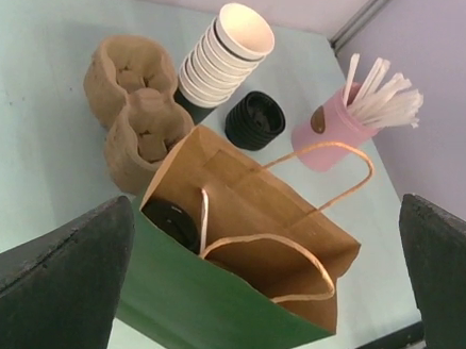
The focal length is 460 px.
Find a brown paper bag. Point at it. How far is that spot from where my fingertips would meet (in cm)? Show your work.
Where the fingertips would meet: pixel (265, 206), depth ≈ 14.9 cm
Brown paper bag: pixel (256, 208), depth ≈ 49.2 cm
Forward = object depth − fingertip depth = 49.2 − 14.9 = 34.3 cm
Right of the fingertips ≈ -1.3 cm
Down from the fingertips ≈ 4.3 cm
Total distance = √(forward² + right² + down²) = √(34.3² + (-1.3)² + 4.3²) = 34.6 cm
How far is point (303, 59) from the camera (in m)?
1.070
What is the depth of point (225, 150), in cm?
45.1
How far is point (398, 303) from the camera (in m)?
0.851
